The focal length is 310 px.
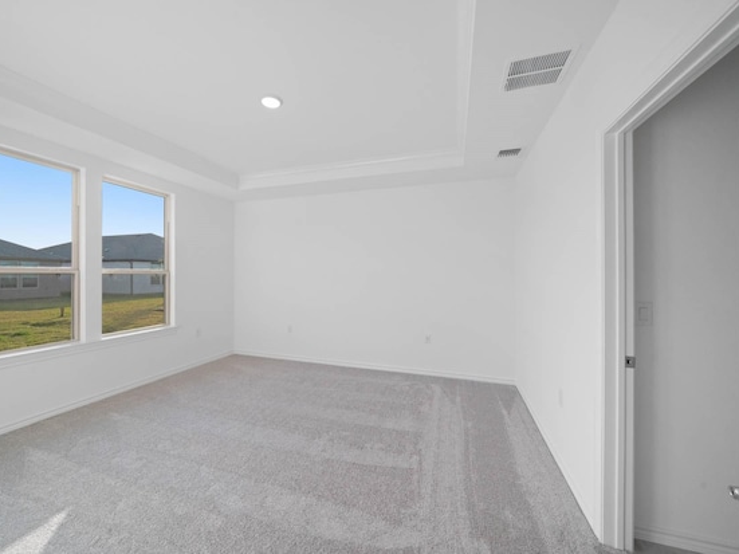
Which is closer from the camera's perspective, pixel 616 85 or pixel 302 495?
pixel 616 85

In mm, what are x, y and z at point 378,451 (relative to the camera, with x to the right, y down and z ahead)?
(54, 1296, 2282)

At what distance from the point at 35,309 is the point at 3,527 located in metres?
2.00

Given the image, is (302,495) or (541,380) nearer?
(302,495)

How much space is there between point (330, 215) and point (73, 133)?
283 cm

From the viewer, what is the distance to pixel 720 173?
154 centimetres

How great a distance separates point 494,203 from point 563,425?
259 centimetres

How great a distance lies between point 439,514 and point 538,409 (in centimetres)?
152

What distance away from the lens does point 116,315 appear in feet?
10.8

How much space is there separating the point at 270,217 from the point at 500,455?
13.7 ft

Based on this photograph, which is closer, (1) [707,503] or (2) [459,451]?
(1) [707,503]

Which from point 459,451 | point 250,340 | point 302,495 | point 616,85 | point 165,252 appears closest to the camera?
point 616,85

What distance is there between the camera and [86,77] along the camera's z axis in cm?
200

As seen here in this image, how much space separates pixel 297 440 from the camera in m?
2.38

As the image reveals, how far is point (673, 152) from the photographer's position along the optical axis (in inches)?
63.0

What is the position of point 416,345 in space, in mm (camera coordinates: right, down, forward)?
(598, 917, 4150)

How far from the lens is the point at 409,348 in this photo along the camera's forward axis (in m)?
4.17

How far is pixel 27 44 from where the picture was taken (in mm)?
1693

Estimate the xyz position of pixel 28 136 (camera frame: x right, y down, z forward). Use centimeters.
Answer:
(-295, -121, 242)

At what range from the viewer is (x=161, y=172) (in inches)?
134

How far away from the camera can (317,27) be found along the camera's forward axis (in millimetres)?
1686

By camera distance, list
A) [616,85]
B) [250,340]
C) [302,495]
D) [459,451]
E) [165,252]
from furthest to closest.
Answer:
[250,340] > [165,252] > [459,451] > [302,495] > [616,85]

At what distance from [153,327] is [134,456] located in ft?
6.68
